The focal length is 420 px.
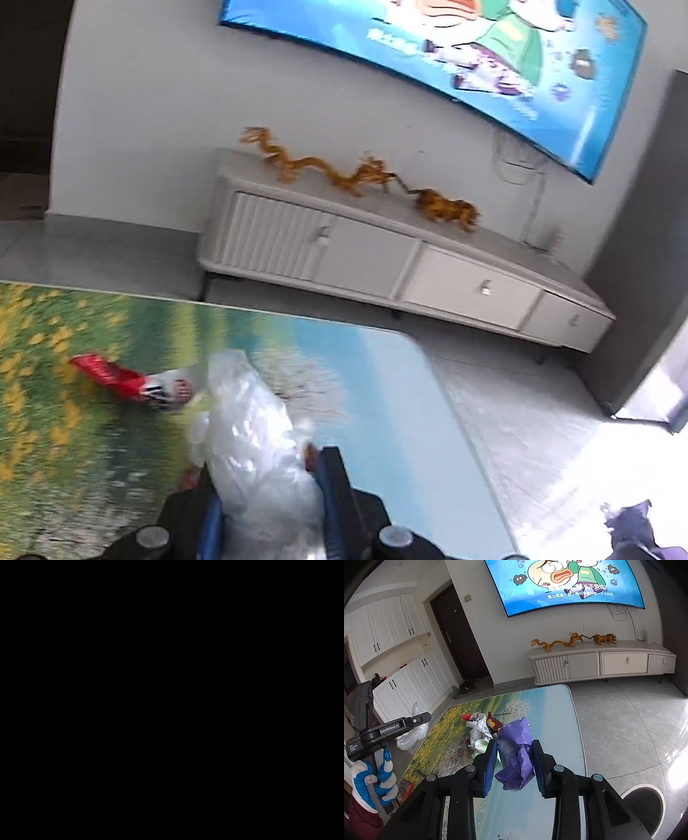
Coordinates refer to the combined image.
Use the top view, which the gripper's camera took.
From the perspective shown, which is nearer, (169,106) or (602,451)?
(169,106)

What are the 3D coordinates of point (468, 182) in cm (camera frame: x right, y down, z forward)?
(48.2, -38.2, 152.9)

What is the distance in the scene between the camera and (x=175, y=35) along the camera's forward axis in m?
1.04

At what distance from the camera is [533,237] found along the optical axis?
1.74 metres

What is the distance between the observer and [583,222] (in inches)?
69.96

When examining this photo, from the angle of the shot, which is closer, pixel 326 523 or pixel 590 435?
pixel 326 523

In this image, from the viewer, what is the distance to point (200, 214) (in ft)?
4.47

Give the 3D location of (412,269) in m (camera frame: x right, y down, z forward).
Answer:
(0.219, -0.036, 1.333)

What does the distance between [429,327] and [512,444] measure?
57.5cm

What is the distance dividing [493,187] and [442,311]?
0.56m

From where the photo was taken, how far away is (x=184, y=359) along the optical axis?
35.7 cm

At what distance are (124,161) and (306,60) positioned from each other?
26.45 inches

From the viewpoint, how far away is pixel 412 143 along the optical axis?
139.0 centimetres

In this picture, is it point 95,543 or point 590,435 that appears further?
point 590,435

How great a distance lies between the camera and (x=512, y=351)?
175.9 cm

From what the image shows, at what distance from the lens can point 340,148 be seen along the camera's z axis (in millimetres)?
1339

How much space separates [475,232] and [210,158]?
95.3 centimetres

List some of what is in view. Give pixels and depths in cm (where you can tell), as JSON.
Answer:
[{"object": "clear plastic bag", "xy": [261, 435]}, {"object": "table", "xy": [423, 381], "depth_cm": 46.5}]
